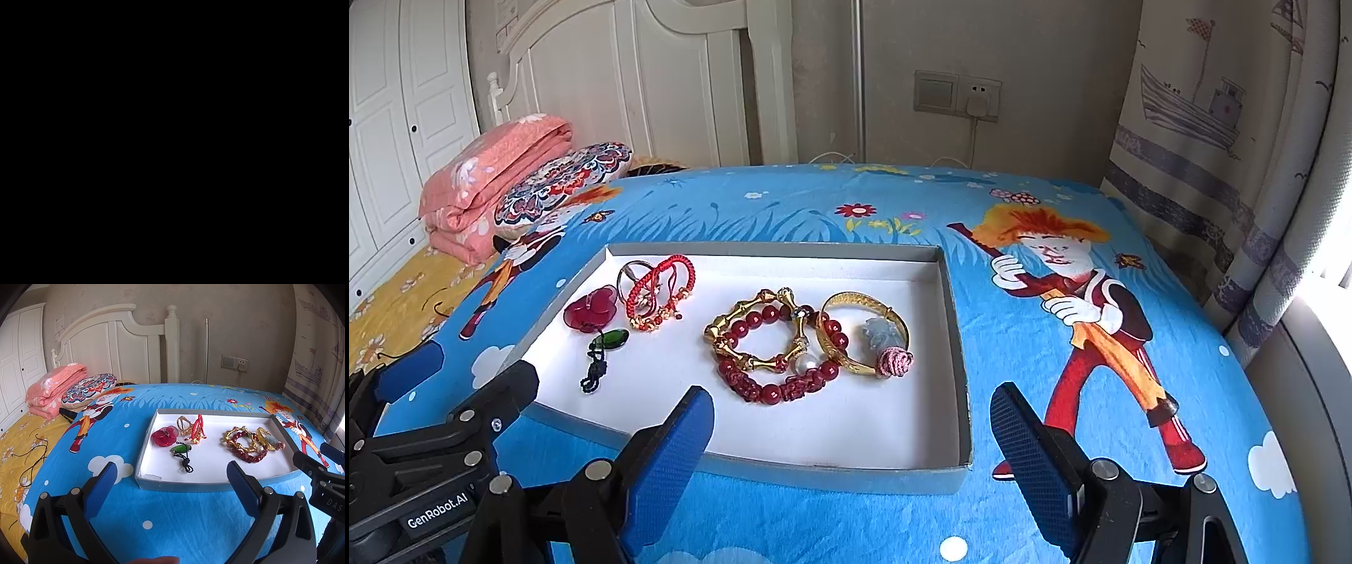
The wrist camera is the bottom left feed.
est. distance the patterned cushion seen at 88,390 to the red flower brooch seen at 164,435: 57.1 centimetres.
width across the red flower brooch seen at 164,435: 4.8 centimetres.
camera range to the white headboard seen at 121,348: 77.7 centimetres.
